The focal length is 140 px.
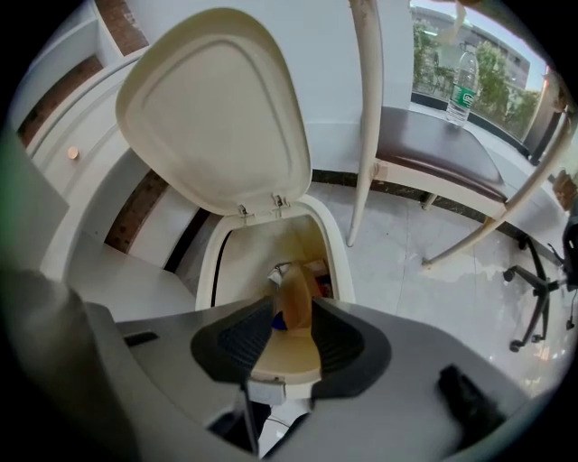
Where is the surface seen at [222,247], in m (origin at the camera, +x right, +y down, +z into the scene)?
(-0.121, 0.032, 0.225)

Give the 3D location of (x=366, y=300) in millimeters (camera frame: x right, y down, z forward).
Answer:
(257, 245, 400)

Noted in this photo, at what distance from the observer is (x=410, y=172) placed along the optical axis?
0.587 ft

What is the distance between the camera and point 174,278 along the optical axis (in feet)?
2.24

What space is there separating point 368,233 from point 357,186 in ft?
1.05

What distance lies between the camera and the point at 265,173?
0.551 feet

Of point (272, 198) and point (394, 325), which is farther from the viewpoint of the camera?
point (272, 198)

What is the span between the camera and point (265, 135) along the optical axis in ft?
0.41

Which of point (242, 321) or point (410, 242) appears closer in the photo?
point (242, 321)

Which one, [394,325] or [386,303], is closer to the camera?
[394,325]

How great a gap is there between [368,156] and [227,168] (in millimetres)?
223

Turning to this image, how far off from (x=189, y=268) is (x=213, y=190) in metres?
0.86

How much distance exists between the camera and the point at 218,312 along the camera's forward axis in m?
0.07

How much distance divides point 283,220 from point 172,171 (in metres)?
0.18

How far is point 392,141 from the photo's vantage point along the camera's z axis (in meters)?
0.20

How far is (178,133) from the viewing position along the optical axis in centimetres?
10.0

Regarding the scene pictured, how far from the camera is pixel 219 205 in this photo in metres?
0.21

